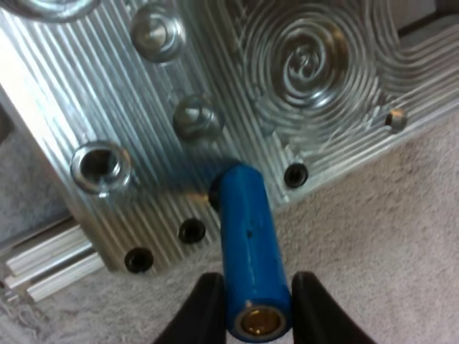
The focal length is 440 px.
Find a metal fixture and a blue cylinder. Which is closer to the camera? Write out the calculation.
Metal fixture: pixel (294, 102), depth ≈ 16.3 cm
Blue cylinder: pixel (259, 313), depth ≈ 9.8 cm
Compare the depths: 9.8 < 16.3
Closer: blue cylinder
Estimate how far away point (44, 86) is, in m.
0.136
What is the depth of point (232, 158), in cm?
16.1
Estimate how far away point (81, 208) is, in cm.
15.1
